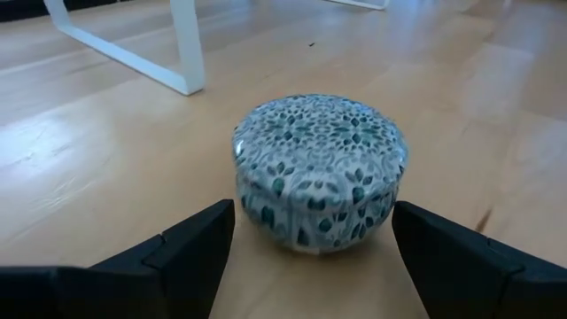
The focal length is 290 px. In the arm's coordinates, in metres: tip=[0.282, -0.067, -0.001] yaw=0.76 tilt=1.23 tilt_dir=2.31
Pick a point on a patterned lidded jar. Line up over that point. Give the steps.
Patterned lidded jar: pixel (320, 170)
Where the gripper would land: (312, 212)
Gap right in the picture: about -0.002 m
Gap up in the picture: about -0.008 m, after correcting for the viewing angle (in raw pixels, the point is above the landing spot)
Picture right, in the arm's axes = (cos(yaw), sin(yaw)) = (cos(0.76), sin(0.76)) = (0.725, 0.689)
Picture up, in the arm's axes = (-sin(yaw), cos(yaw)) = (-0.689, 0.725)
Move = gap right * picture right + gap up * picture up = -0.002 * (0.725, 0.689) + (-0.008) * (-0.689, 0.725) = (0.004, -0.007) m
Goal = tip + move = (0.282, -0.067) + (0.004, -0.007) = (0.286, -0.074) m
Length of the move = sqrt(0.004^2 + (-0.007)^2) = 0.008 m
Lined up to begin with (within 0.02 m)? 0.008 < 0.02, so yes
